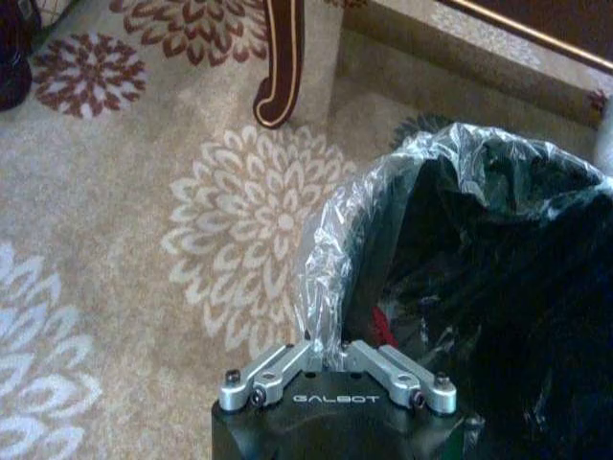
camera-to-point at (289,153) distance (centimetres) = 69.0
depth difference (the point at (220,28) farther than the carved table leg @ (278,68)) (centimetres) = 20.1
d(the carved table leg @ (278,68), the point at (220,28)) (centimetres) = 31.0
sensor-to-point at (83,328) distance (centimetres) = 44.9
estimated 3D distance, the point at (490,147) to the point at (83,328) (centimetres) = 53.6
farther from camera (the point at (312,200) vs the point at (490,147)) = point at (312,200)
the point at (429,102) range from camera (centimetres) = 89.5
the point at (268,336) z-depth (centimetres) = 51.1
